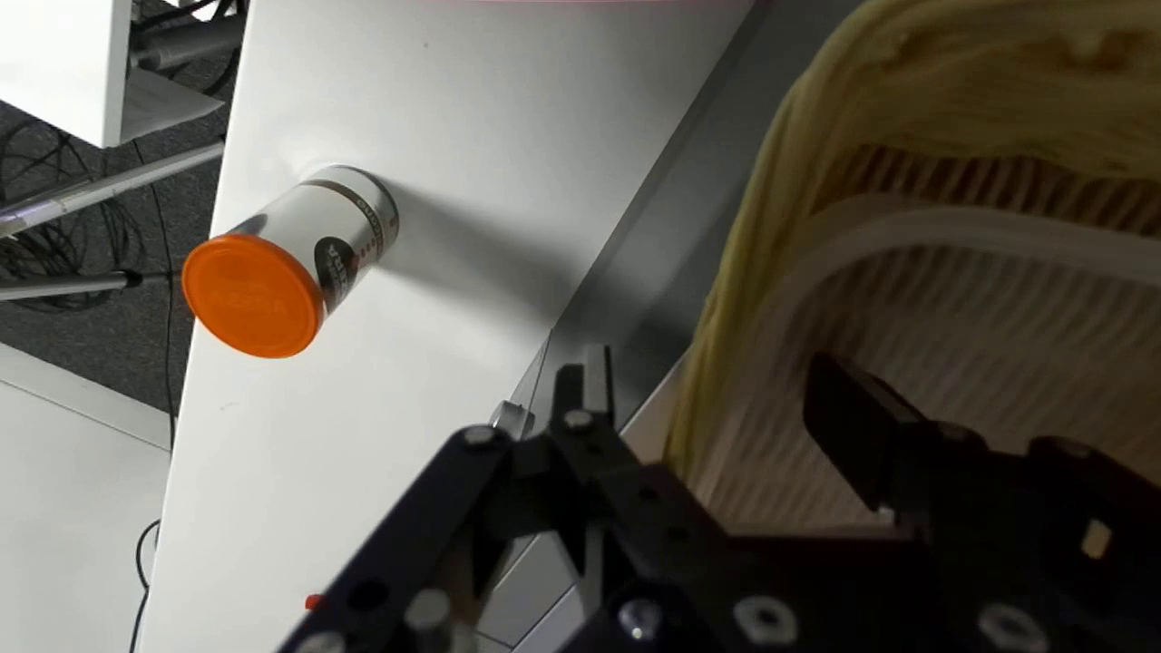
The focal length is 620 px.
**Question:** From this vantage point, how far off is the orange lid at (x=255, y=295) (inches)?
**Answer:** about 13.4 in

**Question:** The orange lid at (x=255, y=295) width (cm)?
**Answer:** about 7.5 cm

